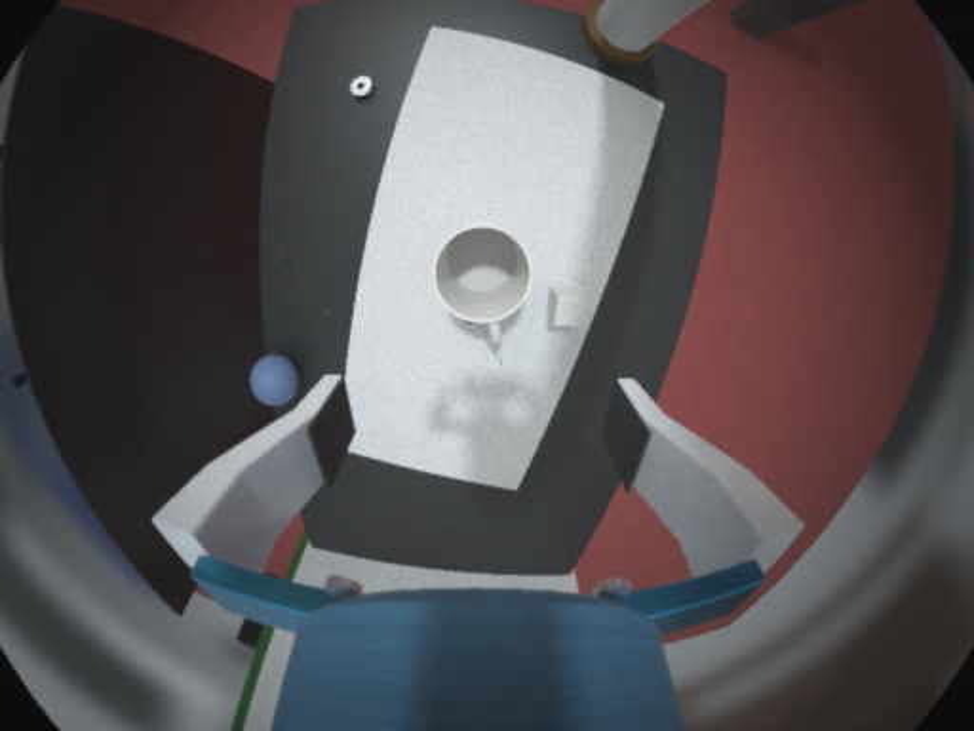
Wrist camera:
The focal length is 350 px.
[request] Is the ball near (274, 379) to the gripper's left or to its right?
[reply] left
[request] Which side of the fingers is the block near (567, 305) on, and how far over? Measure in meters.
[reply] right: 0.09 m
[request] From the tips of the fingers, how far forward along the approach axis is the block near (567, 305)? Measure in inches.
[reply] 10 in
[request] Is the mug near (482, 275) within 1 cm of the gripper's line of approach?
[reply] no
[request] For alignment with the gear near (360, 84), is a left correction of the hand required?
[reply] yes
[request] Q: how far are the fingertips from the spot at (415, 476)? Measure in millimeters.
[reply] 440 mm
